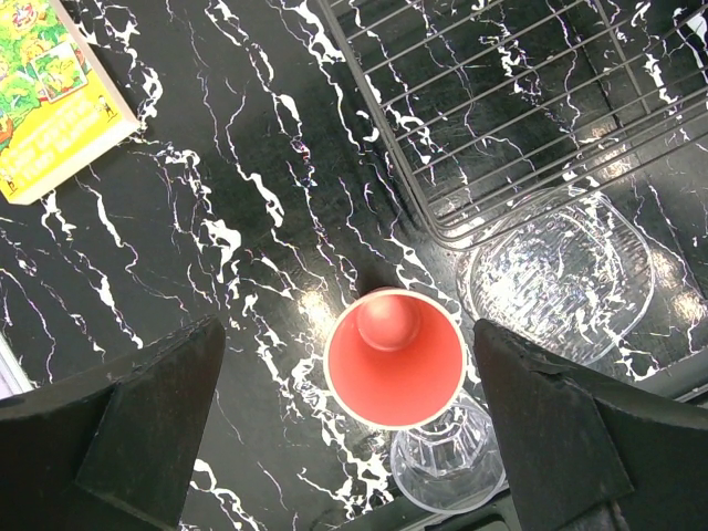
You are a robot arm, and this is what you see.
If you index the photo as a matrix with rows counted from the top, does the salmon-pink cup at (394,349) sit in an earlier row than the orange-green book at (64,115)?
no
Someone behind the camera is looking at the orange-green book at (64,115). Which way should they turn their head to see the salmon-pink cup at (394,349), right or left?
right
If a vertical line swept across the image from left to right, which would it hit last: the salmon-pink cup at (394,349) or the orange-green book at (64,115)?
the salmon-pink cup
